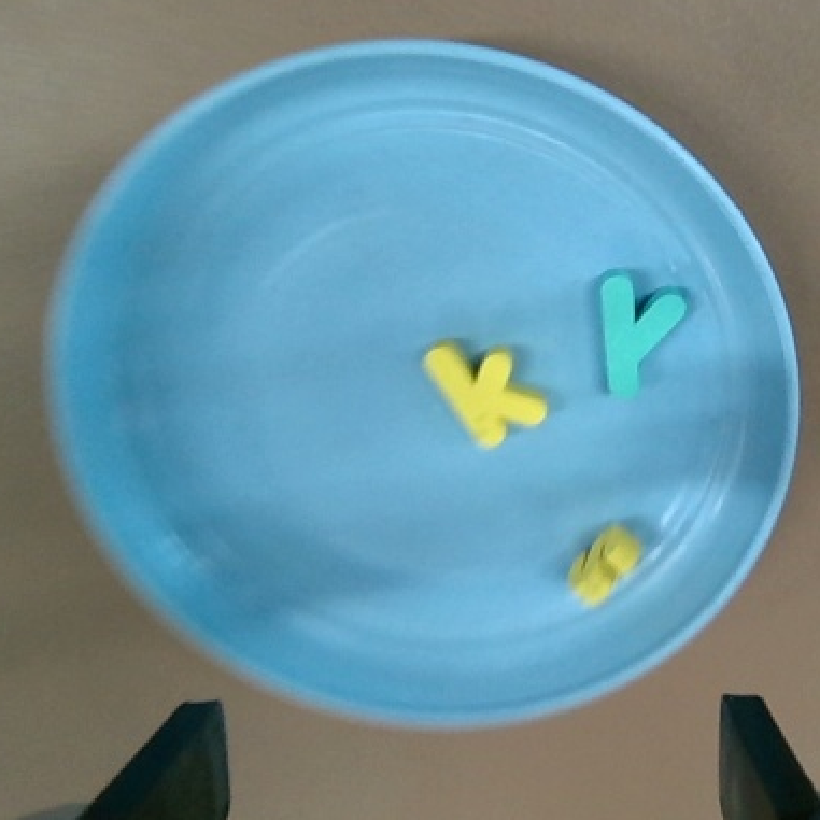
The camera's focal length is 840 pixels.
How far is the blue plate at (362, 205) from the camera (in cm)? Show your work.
True size ~ 19.5 cm
Edges: (50, 383), (797, 383)
Size in pixels = 797 - 50 = 747 px
Depth = focal length * true size / size in pixels = 840 * 19.5 / 747 = 21.9 cm
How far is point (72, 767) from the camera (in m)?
0.302
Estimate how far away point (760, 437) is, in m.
0.228
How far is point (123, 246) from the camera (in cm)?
20.9
